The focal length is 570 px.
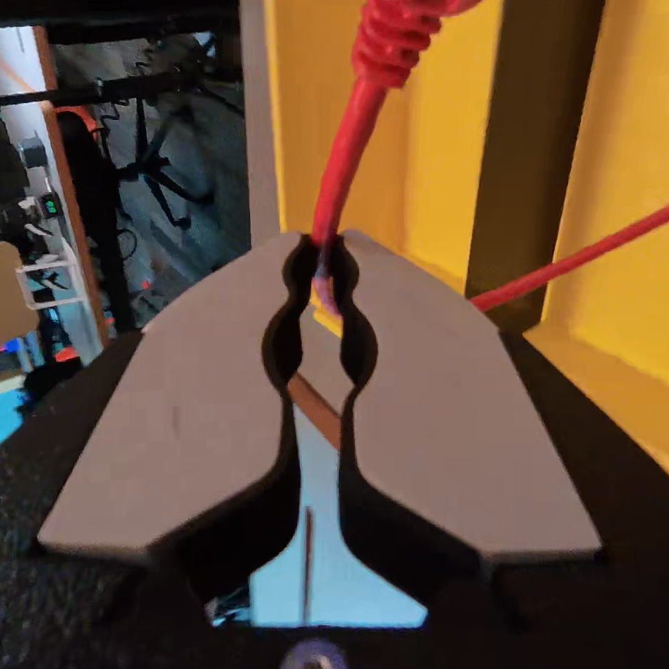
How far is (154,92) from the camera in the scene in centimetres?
159.7

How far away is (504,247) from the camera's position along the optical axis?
0.306 m

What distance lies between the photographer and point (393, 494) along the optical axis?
71mm

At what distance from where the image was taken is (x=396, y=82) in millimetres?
91

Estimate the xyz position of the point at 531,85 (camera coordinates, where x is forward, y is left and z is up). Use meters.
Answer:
(0.260, -0.092, 0.119)

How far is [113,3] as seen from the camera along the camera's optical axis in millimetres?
627

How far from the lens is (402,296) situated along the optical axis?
10.3 cm

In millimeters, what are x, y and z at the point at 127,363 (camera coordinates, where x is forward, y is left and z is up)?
(87, 32, -4)

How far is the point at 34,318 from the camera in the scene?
1819 millimetres

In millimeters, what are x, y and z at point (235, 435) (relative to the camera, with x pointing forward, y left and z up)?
(78, 14, -13)

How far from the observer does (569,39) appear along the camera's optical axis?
10.17 inches

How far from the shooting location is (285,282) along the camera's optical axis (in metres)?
0.106
